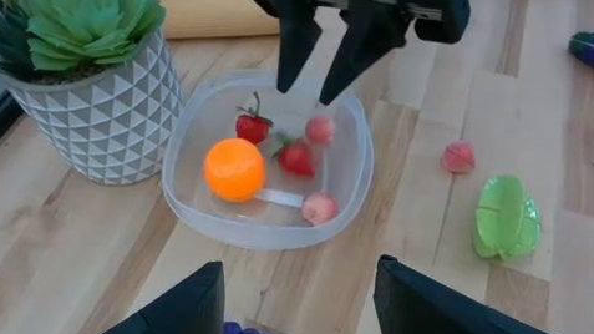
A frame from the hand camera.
<question>To swap the places of the small red strawberry near x=253, y=126 and the tupperware, which way in the image must the small red strawberry near x=253, y=126 move, right or left?</question>
<answer>right</answer>
<question>After mirroring the image top-to-bottom, on which side of the gripper, right or left, would the tupperware sit?</question>
<answer>right</answer>
